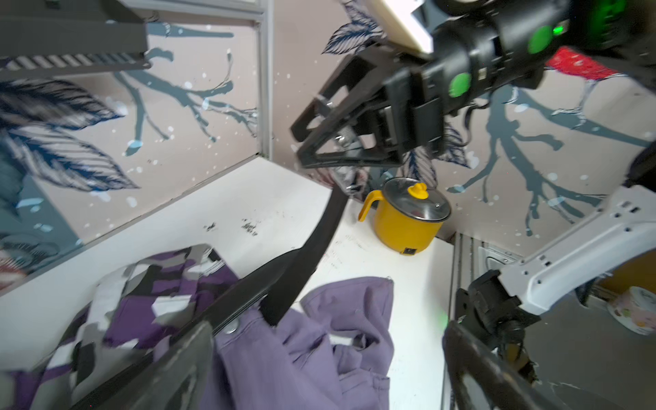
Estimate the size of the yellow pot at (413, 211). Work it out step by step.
True span ≈ 17.9 cm
Edges: (372, 191), (435, 234)
Span in the image = √((435 - 372)² + (234 - 191)²) = 76 px
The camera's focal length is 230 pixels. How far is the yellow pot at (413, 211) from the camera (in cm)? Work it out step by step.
Distance = focal length · true span / span in the image = 230 · 17.9 / 76 = 54.2 cm
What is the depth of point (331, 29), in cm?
59.2
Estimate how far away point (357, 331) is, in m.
0.404
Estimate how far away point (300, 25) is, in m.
0.632
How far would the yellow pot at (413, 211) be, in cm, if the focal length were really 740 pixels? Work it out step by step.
Distance = focal length · true span / span in the image = 740 · 17.9 / 76 = 174.3 cm
